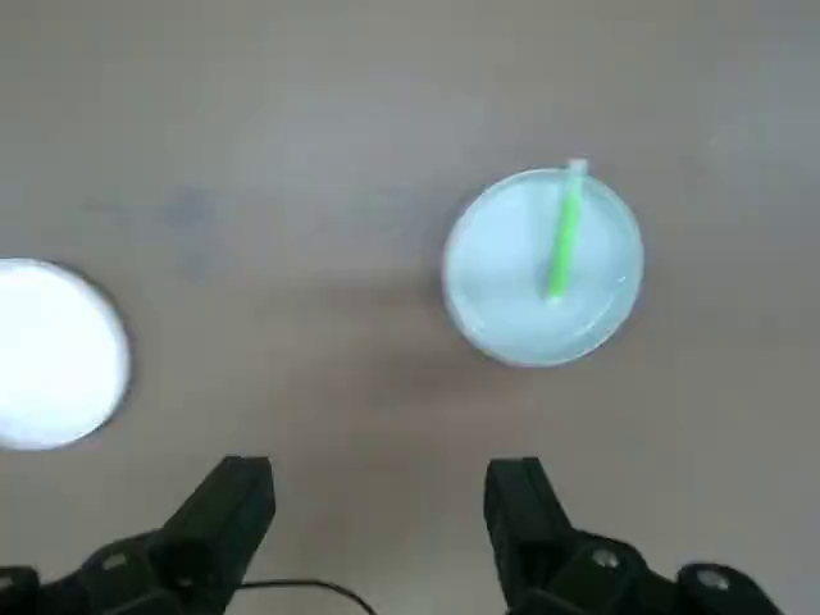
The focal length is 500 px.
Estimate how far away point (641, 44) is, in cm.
44.6
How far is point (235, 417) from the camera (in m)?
0.50
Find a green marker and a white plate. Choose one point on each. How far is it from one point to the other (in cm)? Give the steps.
Green marker: at (577, 169), depth ≈ 45.6 cm
White plate: at (500, 244), depth ≈ 46.9 cm
Difference across the image ≈ 9.6 cm
Depth difference = 46.9 − 45.6 = 1.3 cm
Total distance = √(difference across the image² + depth difference²) = √(9.6² + 1.3²) = 9.7 cm
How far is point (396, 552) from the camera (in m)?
0.53
